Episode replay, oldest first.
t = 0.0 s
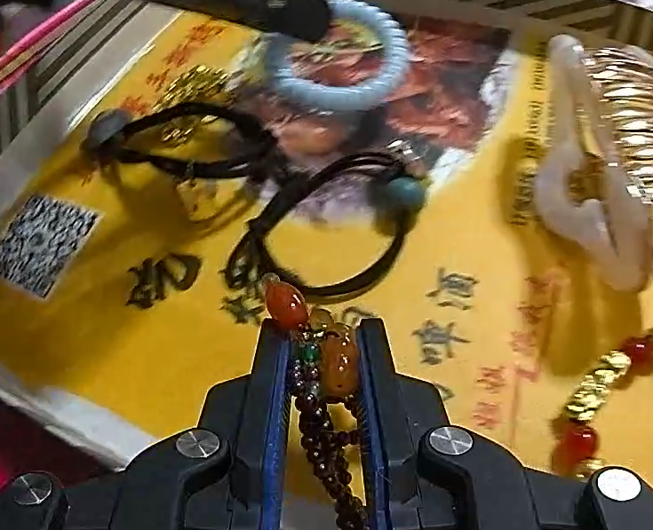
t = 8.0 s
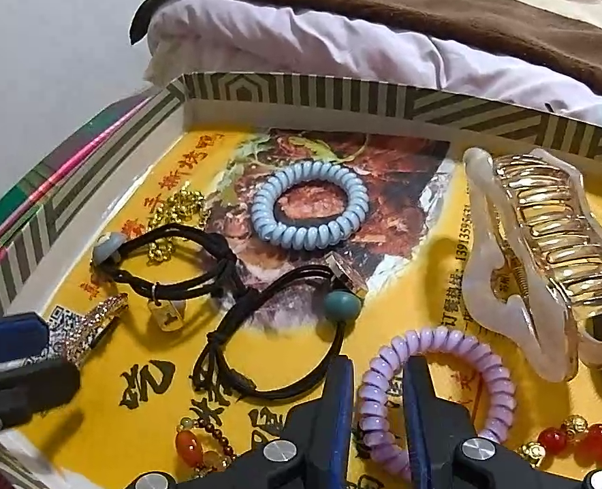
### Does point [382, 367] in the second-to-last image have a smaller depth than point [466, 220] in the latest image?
Yes

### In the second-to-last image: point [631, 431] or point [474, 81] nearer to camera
Point [631, 431]

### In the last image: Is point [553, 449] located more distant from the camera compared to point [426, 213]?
No

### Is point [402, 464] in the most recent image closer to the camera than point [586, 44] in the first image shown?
Yes

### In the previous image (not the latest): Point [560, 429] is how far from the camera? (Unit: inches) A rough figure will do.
Approximately 5 inches

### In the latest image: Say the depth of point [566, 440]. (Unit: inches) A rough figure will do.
Approximately 4 inches

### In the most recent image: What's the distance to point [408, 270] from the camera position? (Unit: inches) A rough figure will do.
Approximately 6 inches

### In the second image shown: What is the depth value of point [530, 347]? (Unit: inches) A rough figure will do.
Approximately 5 inches

